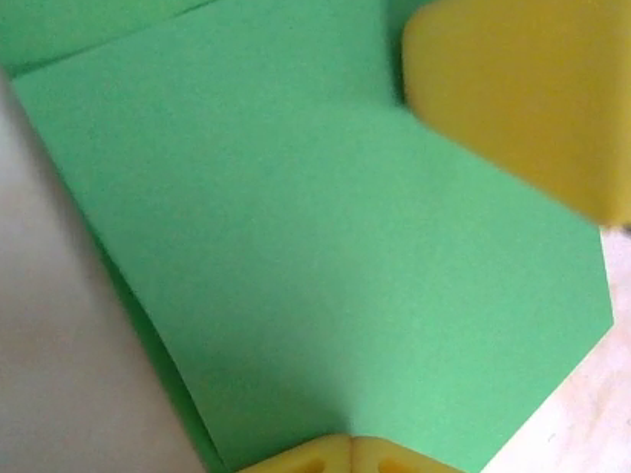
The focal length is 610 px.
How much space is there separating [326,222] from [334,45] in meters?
0.024

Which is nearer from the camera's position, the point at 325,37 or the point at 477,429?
the point at 325,37

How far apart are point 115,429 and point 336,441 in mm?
31

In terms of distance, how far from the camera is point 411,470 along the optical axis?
0.257 ft

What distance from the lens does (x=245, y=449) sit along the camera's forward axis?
83 mm

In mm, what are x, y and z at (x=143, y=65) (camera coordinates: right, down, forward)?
(-19, -19, 68)

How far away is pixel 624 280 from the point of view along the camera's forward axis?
0.469ft

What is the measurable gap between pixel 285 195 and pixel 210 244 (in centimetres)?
1.2

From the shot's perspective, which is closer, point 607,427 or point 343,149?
point 343,149

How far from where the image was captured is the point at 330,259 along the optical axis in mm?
87

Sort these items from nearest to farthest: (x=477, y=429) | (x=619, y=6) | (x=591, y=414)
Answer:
1. (x=619, y=6)
2. (x=477, y=429)
3. (x=591, y=414)

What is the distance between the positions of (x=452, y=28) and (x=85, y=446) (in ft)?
0.224

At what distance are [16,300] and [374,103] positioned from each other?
5.3cm

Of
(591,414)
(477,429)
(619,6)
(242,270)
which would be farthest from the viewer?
(591,414)

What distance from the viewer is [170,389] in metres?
0.076

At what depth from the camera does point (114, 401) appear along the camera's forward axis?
0.072m

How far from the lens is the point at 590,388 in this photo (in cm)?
14.0

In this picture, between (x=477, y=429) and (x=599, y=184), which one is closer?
(x=599, y=184)

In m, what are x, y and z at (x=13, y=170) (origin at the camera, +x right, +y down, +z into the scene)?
(-0.031, -0.007, 0.062)

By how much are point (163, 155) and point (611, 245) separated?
0.362 ft

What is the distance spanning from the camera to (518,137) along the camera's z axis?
7.4 centimetres

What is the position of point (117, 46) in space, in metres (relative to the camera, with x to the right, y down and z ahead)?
(-0.021, -0.020, 0.066)

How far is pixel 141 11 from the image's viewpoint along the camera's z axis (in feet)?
0.220
